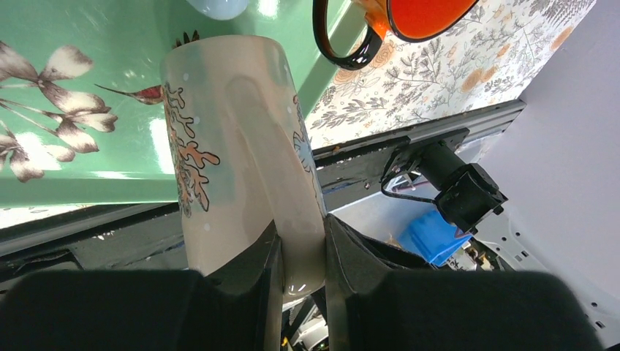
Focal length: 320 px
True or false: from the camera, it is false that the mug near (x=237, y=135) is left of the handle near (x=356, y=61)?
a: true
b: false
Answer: b
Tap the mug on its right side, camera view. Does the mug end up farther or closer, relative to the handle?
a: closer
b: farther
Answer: b
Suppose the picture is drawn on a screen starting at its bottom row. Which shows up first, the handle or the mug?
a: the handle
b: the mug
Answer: b
